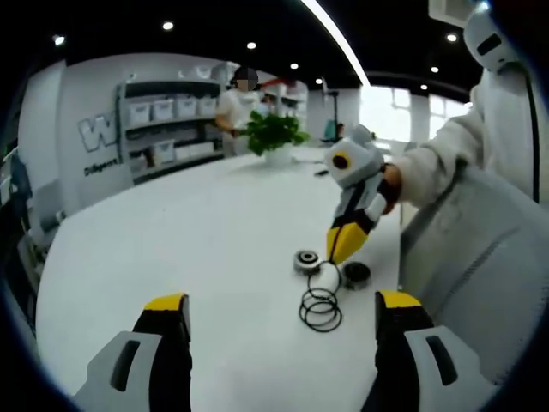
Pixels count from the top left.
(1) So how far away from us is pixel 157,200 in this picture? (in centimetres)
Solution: It's roughly 56.0 centimeters from the lens.
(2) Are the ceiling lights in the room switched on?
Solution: Yes, they are on.
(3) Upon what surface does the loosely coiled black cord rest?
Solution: On the white table
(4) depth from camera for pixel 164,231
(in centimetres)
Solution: It's about 36.1 centimeters away.
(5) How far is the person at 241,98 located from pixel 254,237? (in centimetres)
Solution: roughly 159.8 centimeters
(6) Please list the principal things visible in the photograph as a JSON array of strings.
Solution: ["white table", "green plant", "shelves with bins", "people", "hand-held gripper with yellow tips", "black cord", "round metallic objects", "ceiling lights", "windows", "wall lettering"]
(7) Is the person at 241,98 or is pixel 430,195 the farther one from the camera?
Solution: I'd go with the person at 241,98.
